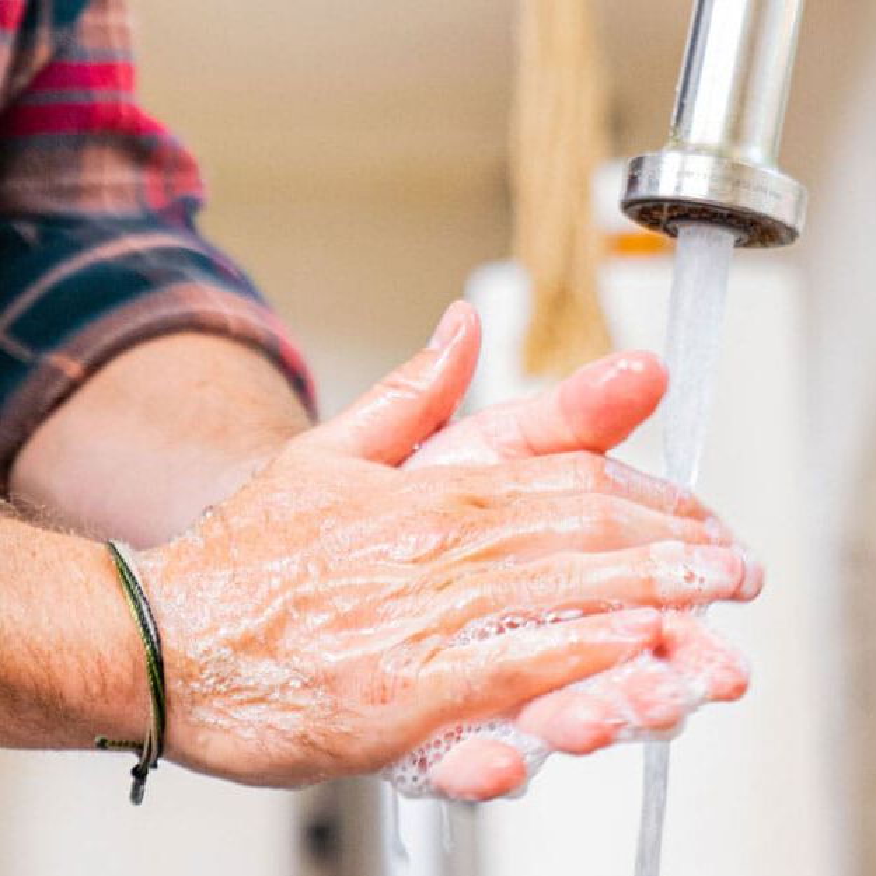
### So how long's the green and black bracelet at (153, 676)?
Approximately 0.083m.

